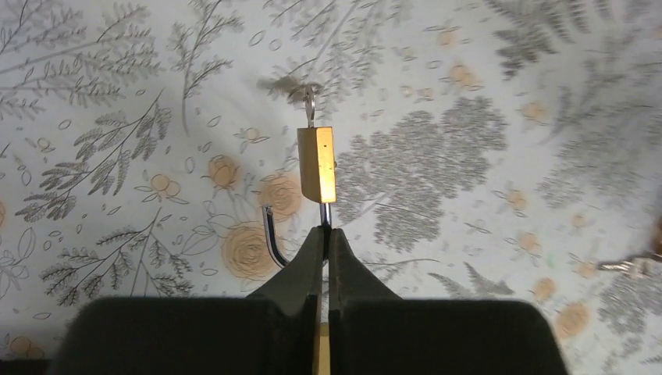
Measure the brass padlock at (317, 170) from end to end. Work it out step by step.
Actual span: about 3.1 cm
Endpoints: (314, 128), (320, 203)
Span in pixels = sqrt((320 - 314)^2 + (203 - 128)^2) = 75 px
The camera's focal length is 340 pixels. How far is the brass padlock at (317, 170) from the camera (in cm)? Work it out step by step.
Depth = focal length * actual span / span in pixels = 340 * 3.1 / 75 = 14.1 cm
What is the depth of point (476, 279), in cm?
24.7
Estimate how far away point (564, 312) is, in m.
0.263
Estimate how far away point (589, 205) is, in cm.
24.9
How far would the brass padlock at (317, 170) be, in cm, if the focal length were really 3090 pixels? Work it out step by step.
Depth = focal length * actual span / span in pixels = 3090 * 3.1 / 75 = 127.7 cm
